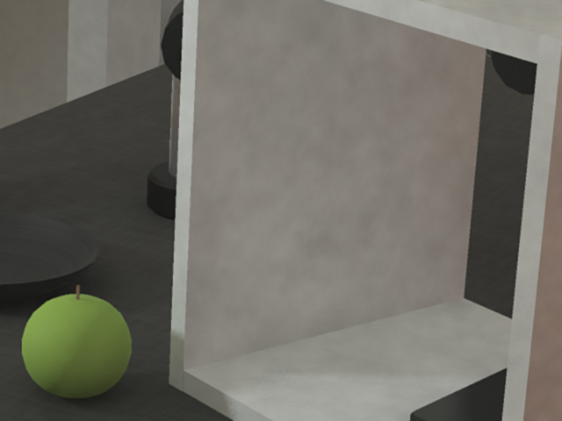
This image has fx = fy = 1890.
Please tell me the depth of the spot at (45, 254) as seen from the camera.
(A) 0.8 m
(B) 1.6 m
B
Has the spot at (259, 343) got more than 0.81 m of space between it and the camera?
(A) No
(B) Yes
B
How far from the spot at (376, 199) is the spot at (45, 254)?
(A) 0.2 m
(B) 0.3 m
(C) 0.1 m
B
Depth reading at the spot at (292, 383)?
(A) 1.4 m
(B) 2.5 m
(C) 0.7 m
A
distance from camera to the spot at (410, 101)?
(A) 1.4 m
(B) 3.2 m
A
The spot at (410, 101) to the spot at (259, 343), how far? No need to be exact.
0.2 m.
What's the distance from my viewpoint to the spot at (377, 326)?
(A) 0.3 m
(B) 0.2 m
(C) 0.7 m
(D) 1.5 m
D
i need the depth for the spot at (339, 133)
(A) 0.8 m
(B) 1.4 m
B
